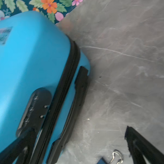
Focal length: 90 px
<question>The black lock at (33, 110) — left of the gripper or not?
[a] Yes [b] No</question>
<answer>a</answer>
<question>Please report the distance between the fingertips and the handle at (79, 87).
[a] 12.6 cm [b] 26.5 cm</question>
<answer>a</answer>
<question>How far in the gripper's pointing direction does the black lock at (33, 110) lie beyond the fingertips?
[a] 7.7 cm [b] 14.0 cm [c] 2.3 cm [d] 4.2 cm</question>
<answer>d</answer>
